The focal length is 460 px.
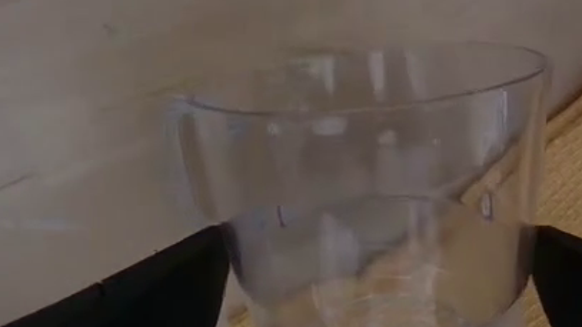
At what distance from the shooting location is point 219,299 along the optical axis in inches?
4.08

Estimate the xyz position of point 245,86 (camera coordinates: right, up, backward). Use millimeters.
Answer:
(-12, 22, -134)

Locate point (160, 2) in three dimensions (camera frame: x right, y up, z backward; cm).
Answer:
(-3.3, 4.2, -12.5)

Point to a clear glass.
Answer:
(369, 180)

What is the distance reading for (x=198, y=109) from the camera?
0.13 metres

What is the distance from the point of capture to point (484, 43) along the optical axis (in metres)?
0.14

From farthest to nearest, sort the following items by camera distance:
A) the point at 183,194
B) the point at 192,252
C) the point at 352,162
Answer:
the point at 183,194
the point at 352,162
the point at 192,252

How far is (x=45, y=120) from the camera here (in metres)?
0.13

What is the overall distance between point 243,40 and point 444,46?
0.06 metres

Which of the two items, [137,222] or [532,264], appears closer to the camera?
[532,264]

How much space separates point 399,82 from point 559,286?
0.07m

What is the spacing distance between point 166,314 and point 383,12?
0.320 feet

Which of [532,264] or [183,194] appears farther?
[183,194]

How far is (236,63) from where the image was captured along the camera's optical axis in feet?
0.43

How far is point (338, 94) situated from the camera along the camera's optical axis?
13.6 cm

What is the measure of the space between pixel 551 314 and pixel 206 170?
95 millimetres

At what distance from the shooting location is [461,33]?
0.438 ft

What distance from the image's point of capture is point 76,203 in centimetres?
14.2
